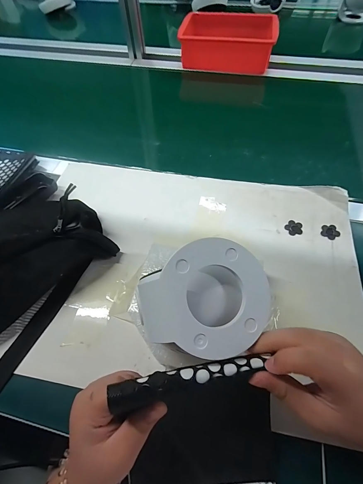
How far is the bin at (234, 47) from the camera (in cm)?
66.9
